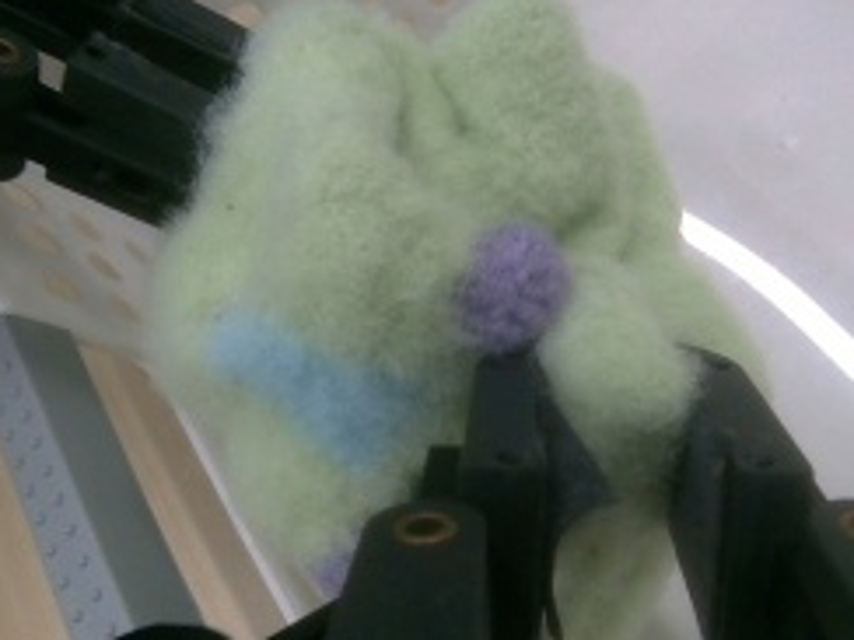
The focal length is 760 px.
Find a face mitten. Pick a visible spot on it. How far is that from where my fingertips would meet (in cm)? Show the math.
Where the fingertips would meet: pixel (590, 397), depth ≈ 11.2 cm
Face mitten: pixel (425, 222), depth ≈ 8.7 cm
Forward = object depth - fingertip depth = 8.7 - 11.2 = -2.5 cm
Right of the fingertips ≈ -2.1 cm
Down from the fingertips ≈ -2.2 cm
Distance = √(forward² + right² + down²) = √((-2.5)² + (-2.1)² + (-2.2)²) = 3.9 cm
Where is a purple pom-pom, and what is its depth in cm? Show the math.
Pixel: (519, 281)
Opposite edges: (514, 225), (514, 351)
Span in pixels = 351 - 225 = 126 px
True span ≈ 1.5 cm
Depth = focal length · true span / span in pixels = 760 · 1.5 / 126 = 9.0 cm
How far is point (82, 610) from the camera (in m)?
0.109
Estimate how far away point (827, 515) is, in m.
0.069
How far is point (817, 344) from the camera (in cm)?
16.9
